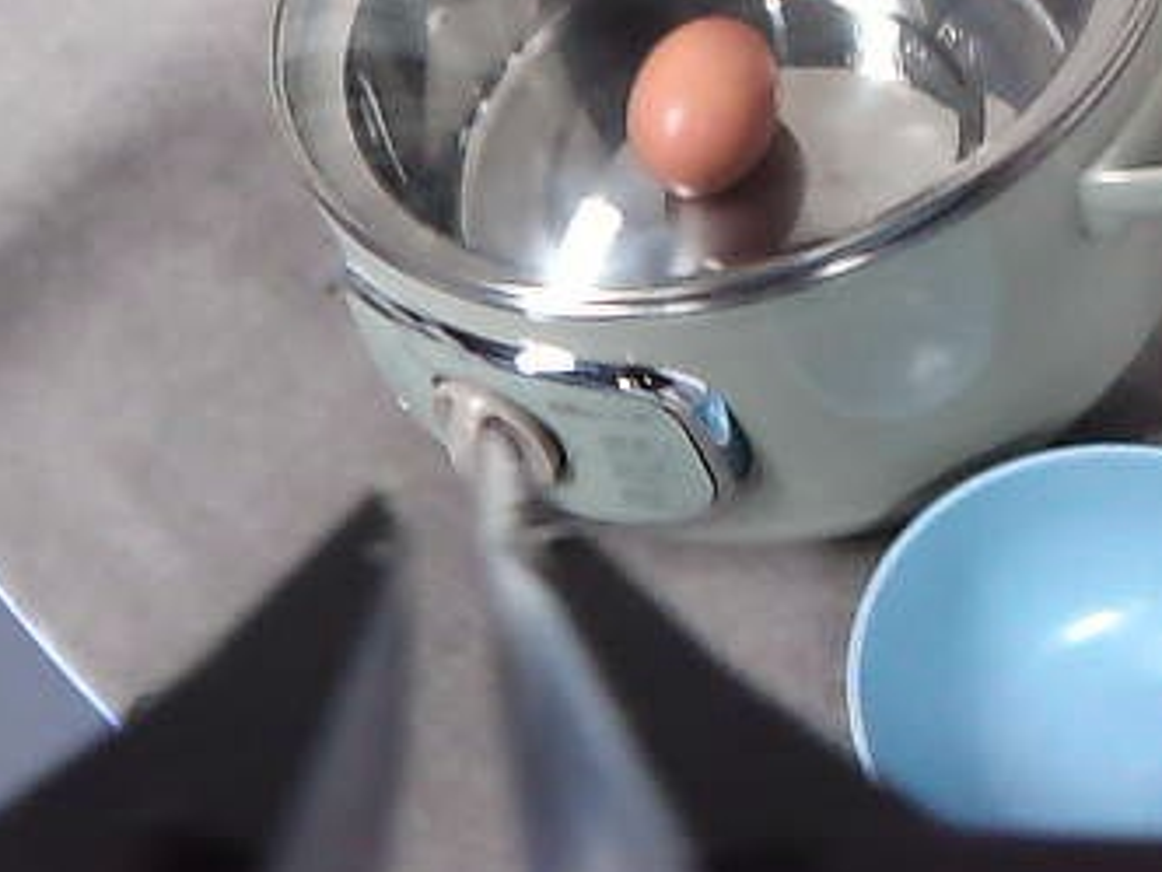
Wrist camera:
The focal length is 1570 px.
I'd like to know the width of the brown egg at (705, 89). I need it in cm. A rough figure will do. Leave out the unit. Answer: 4
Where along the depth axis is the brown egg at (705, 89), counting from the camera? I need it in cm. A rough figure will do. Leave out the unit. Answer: 44
